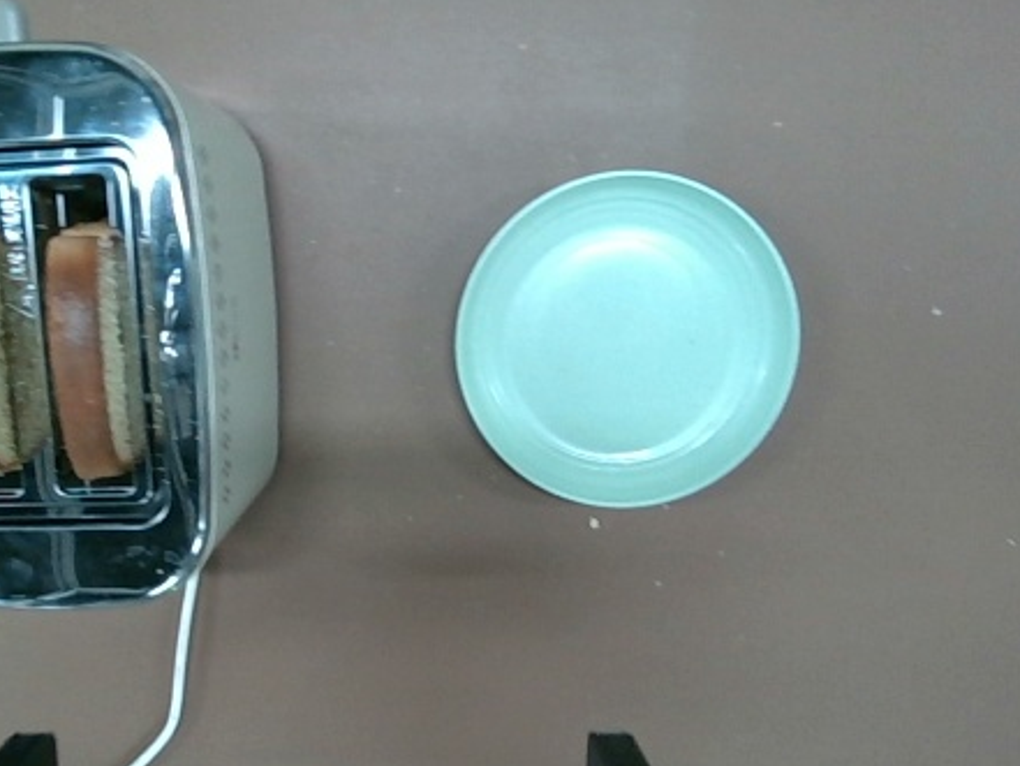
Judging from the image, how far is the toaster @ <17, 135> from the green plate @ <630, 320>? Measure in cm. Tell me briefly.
Straight-line distance, the toaster @ <17, 135> to the green plate @ <630, 320>: 35.2 centimetres.
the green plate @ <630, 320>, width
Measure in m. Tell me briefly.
Width-wise, the green plate @ <630, 320> comes in at 0.200 metres.
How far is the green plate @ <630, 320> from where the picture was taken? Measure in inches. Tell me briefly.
Measured from the camera, the green plate @ <630, 320> is 21.3 inches away.
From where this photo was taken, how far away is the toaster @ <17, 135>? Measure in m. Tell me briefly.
The estimated depth of the toaster @ <17, 135> from the camera is 0.371 metres.
